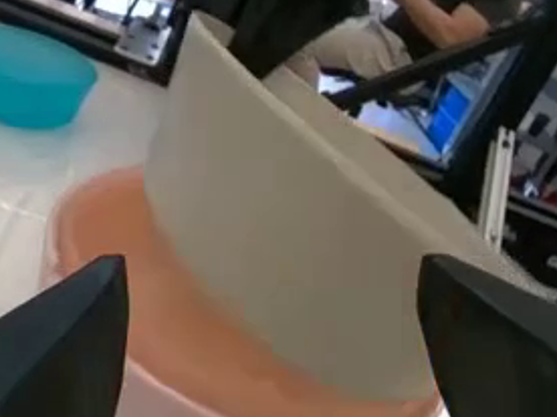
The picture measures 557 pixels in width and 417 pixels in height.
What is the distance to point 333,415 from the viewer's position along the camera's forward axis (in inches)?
8.97

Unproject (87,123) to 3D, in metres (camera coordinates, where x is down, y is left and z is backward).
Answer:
(-0.078, 0.175, -0.581)

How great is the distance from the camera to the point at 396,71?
0.738 meters

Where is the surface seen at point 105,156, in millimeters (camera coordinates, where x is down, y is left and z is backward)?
(-45, 147, -542)

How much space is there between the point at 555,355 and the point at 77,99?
20.11 inches

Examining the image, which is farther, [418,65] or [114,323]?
[418,65]

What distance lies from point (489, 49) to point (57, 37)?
1.563 feet

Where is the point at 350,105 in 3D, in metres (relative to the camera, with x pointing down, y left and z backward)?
(-0.117, -0.079, -0.745)

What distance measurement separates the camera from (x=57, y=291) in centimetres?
8.8

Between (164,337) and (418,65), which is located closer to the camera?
(164,337)

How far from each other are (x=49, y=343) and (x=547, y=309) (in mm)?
61

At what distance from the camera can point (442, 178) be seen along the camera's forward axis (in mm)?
811

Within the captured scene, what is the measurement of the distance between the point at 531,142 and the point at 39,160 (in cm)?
350.2

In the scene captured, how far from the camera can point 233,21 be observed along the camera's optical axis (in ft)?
0.988

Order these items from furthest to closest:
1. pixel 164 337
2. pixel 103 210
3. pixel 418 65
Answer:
pixel 418 65
pixel 103 210
pixel 164 337

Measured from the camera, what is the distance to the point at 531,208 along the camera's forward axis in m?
0.838

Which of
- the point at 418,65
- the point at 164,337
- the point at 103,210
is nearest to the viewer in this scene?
the point at 164,337

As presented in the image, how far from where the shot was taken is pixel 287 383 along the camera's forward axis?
0.225 m

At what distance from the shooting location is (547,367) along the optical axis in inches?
2.93

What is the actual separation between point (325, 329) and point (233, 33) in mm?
152

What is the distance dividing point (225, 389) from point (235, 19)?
6.69 inches

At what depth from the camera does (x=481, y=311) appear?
0.088 m
